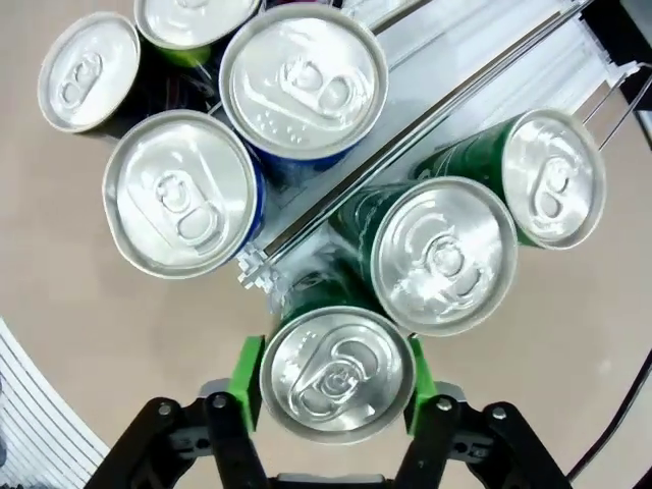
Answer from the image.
Question: which is nearer, the spot at pixel (310, 261) or the spot at pixel (485, 287)
Answer: The spot at pixel (485, 287).

Question: How far into the scene is the spot at pixel (377, 94), counting from the camera? A rough figure will do. Write numbers in words.
Answer: One hundred five millimetres.

Question: Which one is farther, camera-wise: the spot at pixel (219, 307) or the spot at pixel (378, 360)?
Answer: The spot at pixel (219, 307).

Question: the depth at the spot at pixel (80, 133)? A rough figure will do. Write numbers in words.
Answer: One hundred twenty millimetres.

Question: Say how far the spot at pixel (485, 287) is from the spot at pixel (129, 348). A rough figure will do. Write numbers in words.
Answer: Two hundred fifty-eight millimetres.

Question: How far back from the lens is the spot at pixel (129, 348)? A rough figure will do. Write numbers in words.
Answer: Two hundred fifty-four millimetres.

